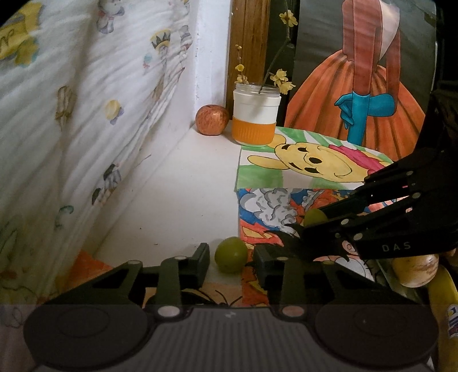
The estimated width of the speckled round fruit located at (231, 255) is 2.5 cm.
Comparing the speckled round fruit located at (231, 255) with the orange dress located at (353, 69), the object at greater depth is the orange dress.
